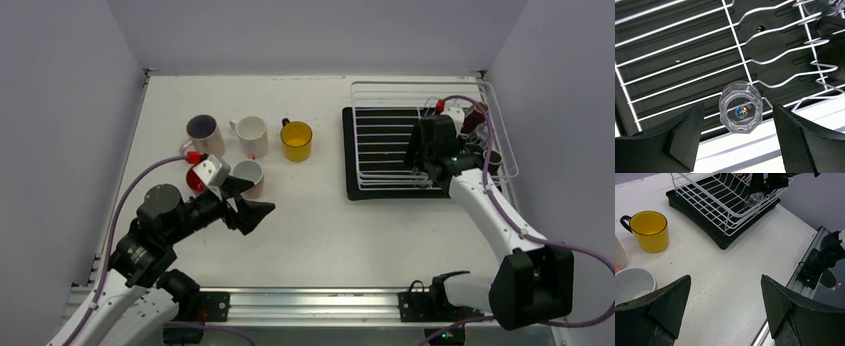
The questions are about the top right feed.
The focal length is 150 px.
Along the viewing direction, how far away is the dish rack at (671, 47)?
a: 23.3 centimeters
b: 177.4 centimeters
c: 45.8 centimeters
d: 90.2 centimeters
a
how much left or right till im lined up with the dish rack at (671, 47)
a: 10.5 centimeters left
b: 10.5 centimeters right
a
